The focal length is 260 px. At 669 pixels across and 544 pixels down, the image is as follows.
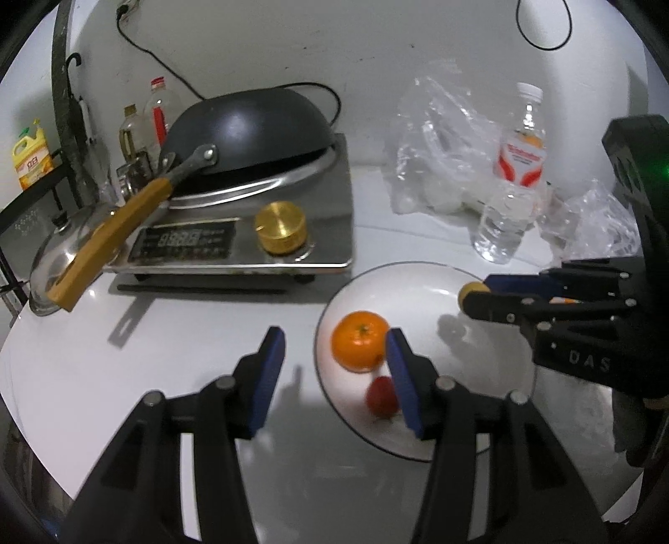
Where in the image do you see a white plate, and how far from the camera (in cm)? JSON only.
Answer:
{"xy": [418, 289], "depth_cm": 23.0}

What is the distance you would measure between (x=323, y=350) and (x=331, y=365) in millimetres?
12

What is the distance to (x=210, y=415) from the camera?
0.196 ft

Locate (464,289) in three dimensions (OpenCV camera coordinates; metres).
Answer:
(0.090, 0.013, 0.158)

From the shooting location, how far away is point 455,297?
8.67 inches

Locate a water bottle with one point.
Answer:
(512, 176)

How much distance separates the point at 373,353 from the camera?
0.16 metres

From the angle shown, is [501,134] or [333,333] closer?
[333,333]

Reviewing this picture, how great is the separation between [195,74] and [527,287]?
0.72 meters

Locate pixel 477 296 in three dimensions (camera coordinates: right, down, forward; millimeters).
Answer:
(88, 16, 137)

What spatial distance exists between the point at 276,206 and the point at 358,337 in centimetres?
11.2

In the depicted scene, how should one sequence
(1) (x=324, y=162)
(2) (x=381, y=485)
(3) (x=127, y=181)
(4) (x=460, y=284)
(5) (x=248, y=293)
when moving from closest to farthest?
(2) (x=381, y=485) < (4) (x=460, y=284) < (5) (x=248, y=293) < (1) (x=324, y=162) < (3) (x=127, y=181)

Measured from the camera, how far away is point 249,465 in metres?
0.13

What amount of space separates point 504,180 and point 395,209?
0.18 m

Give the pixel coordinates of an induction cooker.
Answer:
[251,234]

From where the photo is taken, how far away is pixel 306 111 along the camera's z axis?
0.33m

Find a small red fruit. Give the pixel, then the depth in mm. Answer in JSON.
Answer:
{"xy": [381, 403], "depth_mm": 141}

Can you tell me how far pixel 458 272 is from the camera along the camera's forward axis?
0.734ft

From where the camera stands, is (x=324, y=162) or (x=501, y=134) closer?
(x=501, y=134)

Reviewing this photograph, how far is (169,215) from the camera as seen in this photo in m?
0.23

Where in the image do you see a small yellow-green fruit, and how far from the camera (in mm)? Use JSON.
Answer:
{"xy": [467, 290], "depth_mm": 156}

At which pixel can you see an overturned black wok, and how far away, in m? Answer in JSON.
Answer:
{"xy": [247, 130], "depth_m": 0.269}

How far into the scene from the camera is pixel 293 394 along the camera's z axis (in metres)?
0.17
